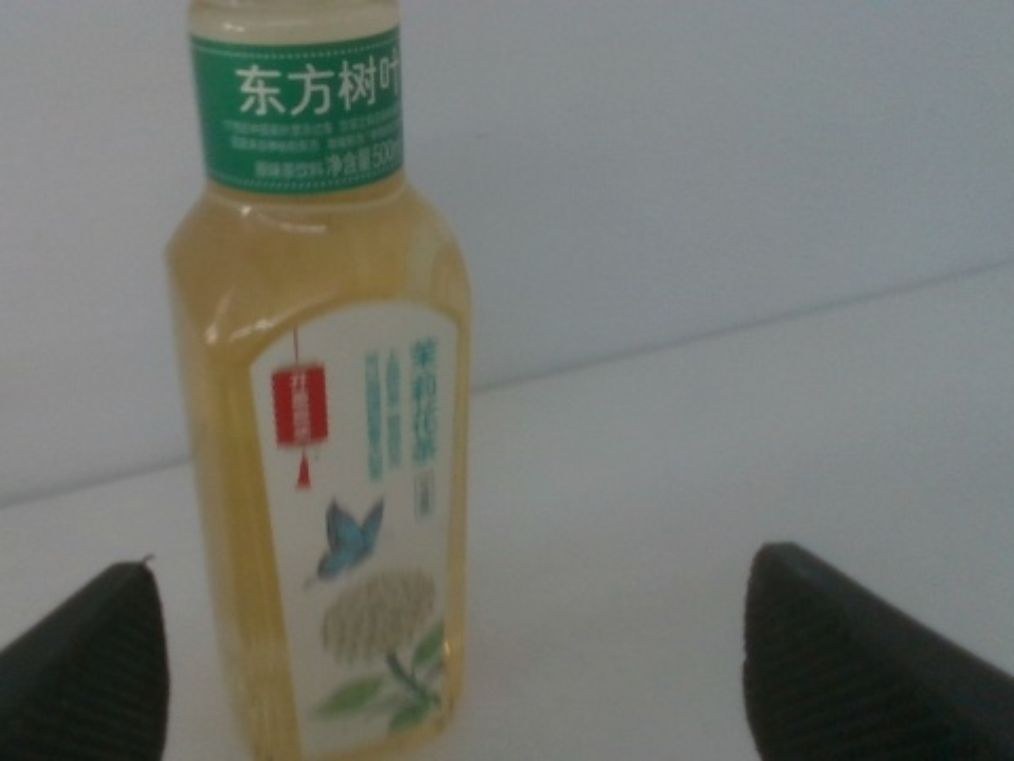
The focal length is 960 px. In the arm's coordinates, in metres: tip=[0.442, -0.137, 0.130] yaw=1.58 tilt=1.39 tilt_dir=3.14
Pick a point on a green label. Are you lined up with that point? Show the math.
Green label: pixel (298, 102)
Spot straight below the gripper: below the image
Gap right in the image ≈ -0.027 m
Gap up in the image ≈ 0.092 m
Image right, in the arm's axes = (cos(yaw), sin(yaw)) = (cos(1.58), sin(1.58)) = (-0.009, 1.000)
Image up, in the arm's axes = (-sin(yaw), cos(yaw)) = (-1.000, -0.009)
Move = gap right * image right + gap up * image up = -0.027 * (-0.009, 1.000) + 0.092 * (-1.000, -0.009) = (-0.092, -0.028) m
Goal = tip + move = (0.442, -0.137) + (-0.092, -0.028) = (0.350, -0.165) m
Length of the move = sqrt((-0.092)^2 + (-0.028)^2) = 0.096 m
Lined up (within 0.02 m)? 0.096 >= 0.02, so no
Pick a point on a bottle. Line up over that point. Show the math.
Bottle: pixel (317, 265)
Spot straight below the gripper: below the image
Gap right in the image ≈ -0.023 m
Gap up in the image ≈ 0.086 m
Image right, in the arm's axes = (cos(yaw), sin(yaw)) = (cos(1.58), sin(1.58)) = (-0.009, 1.000)
Image up, in the arm's axes = (-sin(yaw), cos(yaw)) = (-1.000, -0.009)
Move = gap right * image right + gap up * image up = -0.023 * (-0.009, 1.000) + 0.086 * (-1.000, -0.009) = (-0.086, -0.024) m
Goal = tip + move = (0.442, -0.137) + (-0.086, -0.024) = (0.356, -0.161) m
Length of the move = sqrt((-0.086)^2 + (-0.024)^2) = 0.089 m
Lined up before the move (within 0.02 m)? 0.089 >= 0.02, so no
